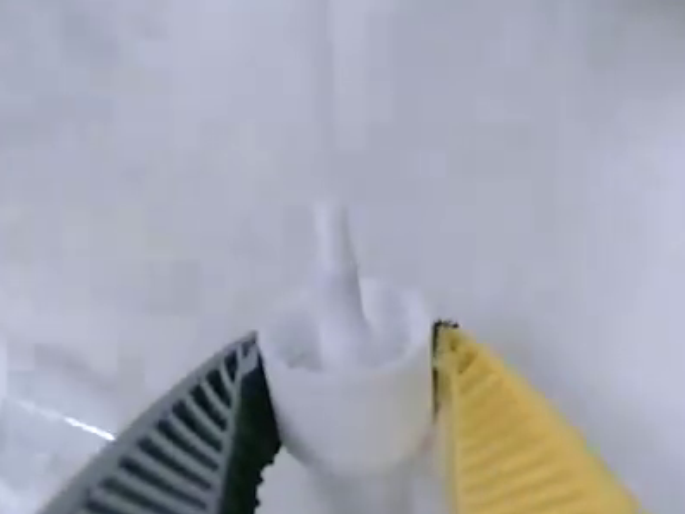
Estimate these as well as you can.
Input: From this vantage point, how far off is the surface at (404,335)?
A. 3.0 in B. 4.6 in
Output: B
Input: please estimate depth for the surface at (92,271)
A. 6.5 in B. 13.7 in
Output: A
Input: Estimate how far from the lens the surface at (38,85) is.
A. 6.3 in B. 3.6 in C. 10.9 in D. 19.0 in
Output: A
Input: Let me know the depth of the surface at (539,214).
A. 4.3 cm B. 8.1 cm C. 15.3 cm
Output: C
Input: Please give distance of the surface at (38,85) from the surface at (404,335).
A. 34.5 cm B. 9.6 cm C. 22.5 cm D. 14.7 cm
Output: B
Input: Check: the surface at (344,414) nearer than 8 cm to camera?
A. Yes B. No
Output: B
